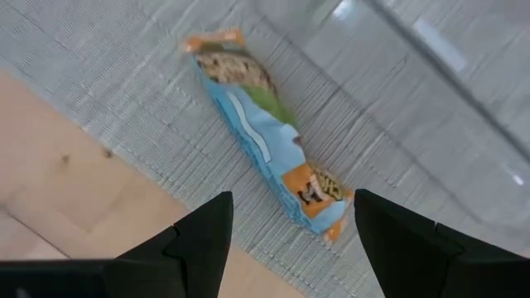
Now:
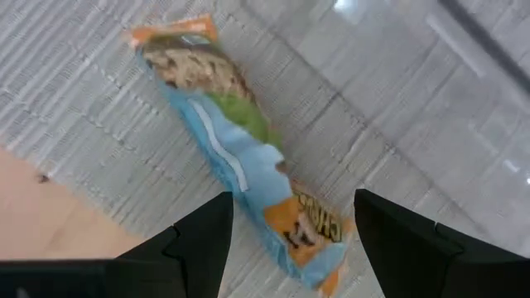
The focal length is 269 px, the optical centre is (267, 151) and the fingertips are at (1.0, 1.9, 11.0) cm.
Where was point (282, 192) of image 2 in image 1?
[298, 160]
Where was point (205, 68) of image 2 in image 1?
[241, 67]
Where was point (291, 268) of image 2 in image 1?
[304, 221]
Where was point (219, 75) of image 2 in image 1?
[251, 73]
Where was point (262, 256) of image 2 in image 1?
[280, 214]
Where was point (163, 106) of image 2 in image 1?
[201, 97]
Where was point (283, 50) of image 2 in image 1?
[296, 54]
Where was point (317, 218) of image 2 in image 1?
[324, 181]
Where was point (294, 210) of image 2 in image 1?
[307, 173]
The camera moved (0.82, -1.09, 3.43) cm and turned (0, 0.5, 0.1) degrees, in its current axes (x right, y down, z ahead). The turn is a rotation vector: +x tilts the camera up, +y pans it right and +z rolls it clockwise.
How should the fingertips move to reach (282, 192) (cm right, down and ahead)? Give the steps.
In image 1: (298, 160)
Lens distortion: small
With the camera's turn undone = (298, 160) rotated by (0, -0.5, -0.1) degrees = (296, 160)
Parallax in y = 160 − 192 = -32 px
Pixels from centre = 160 − 151 = 9 px
Depth = (focal length × move down − pixels from centre × move ahead) / parallax = (269 × (-1.09) − 9 × 3.43) / (-32) = (-293.21 − 30.87) / (-32) = -324.08 / (-32) = 10.1 cm
Right of the camera = (x − centre x) × depth / focal length = (282 − 267) × 10.1 / 269 = 0.6 cm
Down from the camera = (y − centre y) × depth / focal length = (192 − 151) × 10.1 / 269 = 1.5 cm
From the fingertips = (right, down, depth) − fingertips = (0.6, 1.5, 10.1) − (1.0, 1.9, 11.0) = (-0.4, -0.4, -0.9) cm
Would closing now pinch that exact spot? yes
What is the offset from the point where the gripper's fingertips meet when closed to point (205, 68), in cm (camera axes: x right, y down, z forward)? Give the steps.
In image 1: (241, 67)
Lens distortion: small
With the camera's turn undone = (241, 67) rotated by (0, -0.5, -0.1) degrees = (238, 67)
Parallax in x = 238 − 205 = 33 px
Pixels from centre = 238 − 267 = -29 px
Depth = (focal length × move right − pixels from centre × move ahead) / parallax = (269 × 0.82 − (-29) × 3.43) / 33 = (220.58 − (-99.47)) / 33 = 320.05 / 33 = 9.7 cm
Right of the camera = (x − centre x) × depth / focal length = (205 − 267) × 9.7 / 269 = -2.2 cm
Down from the camera = (y − centre y) × depth / focal length = (68 − 151) × 9.7 / 269 = -3.0 cm
From the fingertips = (right, down, depth) − fingertips = (-2.2, -3.0, 9.7) − (1.0, 1.9, 11.0) = (-3.2, -4.9, -1.3) cm
Would closing now pinch that exact spot? no
